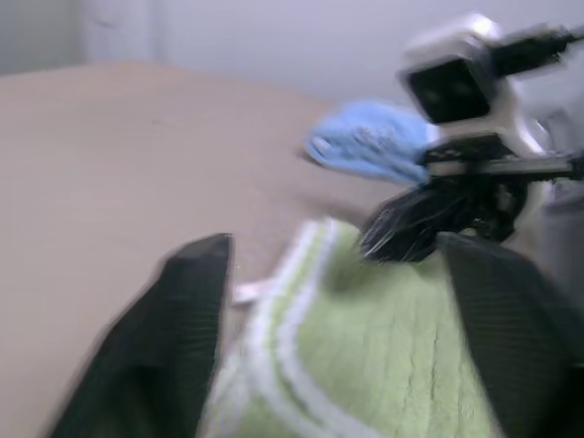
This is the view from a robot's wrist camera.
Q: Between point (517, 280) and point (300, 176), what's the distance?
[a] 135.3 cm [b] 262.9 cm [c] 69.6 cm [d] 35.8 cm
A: d
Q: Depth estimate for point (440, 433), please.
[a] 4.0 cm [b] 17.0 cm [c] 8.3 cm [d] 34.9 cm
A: b
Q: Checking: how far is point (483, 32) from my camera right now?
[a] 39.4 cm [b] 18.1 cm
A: b
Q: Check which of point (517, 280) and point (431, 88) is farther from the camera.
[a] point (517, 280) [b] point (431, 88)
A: b
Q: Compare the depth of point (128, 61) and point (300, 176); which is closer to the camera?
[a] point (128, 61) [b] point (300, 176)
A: b
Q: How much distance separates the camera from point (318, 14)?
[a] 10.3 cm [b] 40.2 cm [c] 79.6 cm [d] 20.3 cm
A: c
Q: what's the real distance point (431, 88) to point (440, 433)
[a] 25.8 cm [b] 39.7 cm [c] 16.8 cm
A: c
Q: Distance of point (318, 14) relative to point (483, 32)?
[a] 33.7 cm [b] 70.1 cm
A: b
